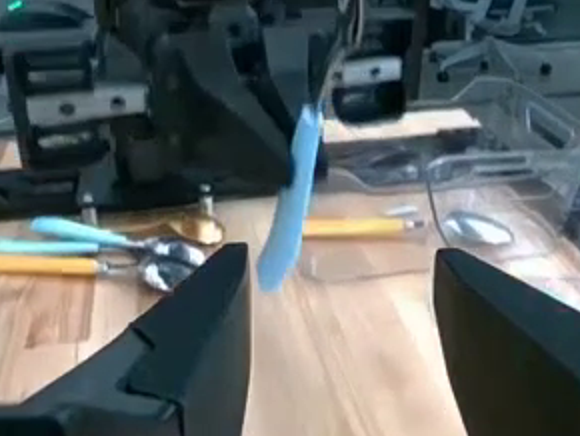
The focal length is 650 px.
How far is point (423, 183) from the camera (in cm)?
65.1
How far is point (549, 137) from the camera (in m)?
0.58
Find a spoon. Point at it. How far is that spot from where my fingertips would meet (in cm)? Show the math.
Where the fingertips would meet: at (361, 268), depth ~ 10.9 cm
Spoon: at (471, 229), depth ~ 56.7 cm
Forward = object depth - fingertip depth = 56.7 - 10.9 = 45.8 cm
Right of the fingertips ~ 14.0 cm
Down from the fingertips ~ 4.4 cm
Straight-line distance = sqrt(forward**2 + right**2 + down**2) = sqrt(45.8**2 + 14.0**2 + 4.4**2) = 48.1 cm
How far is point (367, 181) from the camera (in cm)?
65.4
